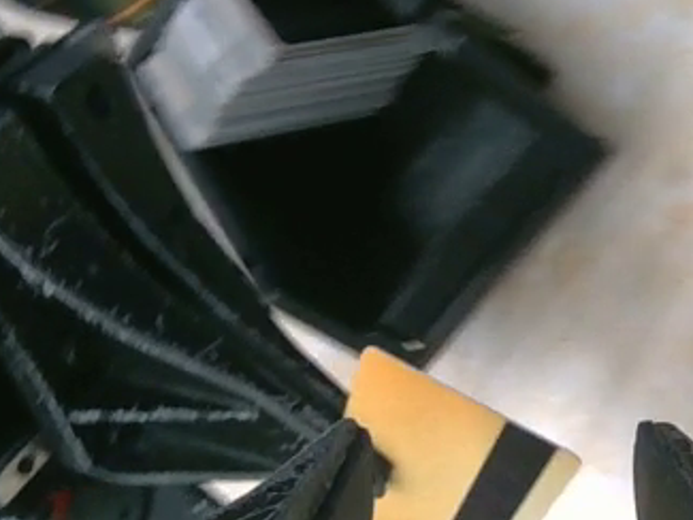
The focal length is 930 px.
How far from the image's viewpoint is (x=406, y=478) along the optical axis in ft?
0.740

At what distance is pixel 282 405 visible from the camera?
0.224m

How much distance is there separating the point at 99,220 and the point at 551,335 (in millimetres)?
186

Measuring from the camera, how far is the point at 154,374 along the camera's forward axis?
0.236 m

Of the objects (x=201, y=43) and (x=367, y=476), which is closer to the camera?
(x=367, y=476)

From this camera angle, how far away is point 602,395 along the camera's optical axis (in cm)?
32.8

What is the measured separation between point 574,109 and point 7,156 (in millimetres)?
213

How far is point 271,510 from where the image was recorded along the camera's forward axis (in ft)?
0.342

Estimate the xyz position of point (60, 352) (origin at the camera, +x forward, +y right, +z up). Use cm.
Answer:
(23.5, -6.6, -2.2)

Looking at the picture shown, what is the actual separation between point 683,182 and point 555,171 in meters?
0.047

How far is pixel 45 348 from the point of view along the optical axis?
0.757 feet

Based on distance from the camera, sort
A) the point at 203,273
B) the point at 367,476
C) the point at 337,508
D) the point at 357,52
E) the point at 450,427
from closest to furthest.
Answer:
the point at 337,508, the point at 367,476, the point at 450,427, the point at 203,273, the point at 357,52

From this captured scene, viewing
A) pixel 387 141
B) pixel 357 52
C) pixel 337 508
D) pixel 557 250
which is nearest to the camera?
pixel 337 508

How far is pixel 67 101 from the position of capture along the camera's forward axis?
0.216m

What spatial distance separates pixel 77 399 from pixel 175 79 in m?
0.185

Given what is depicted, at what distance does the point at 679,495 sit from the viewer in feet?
0.329

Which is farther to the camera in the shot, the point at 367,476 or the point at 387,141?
the point at 387,141

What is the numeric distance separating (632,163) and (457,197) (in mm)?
79

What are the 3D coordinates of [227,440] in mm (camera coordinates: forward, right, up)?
(244, -29, -46)

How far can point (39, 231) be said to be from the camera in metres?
0.210

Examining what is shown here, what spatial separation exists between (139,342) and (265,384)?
29 mm

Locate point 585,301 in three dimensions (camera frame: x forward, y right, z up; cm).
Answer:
(33.7, 9.0, -1.5)
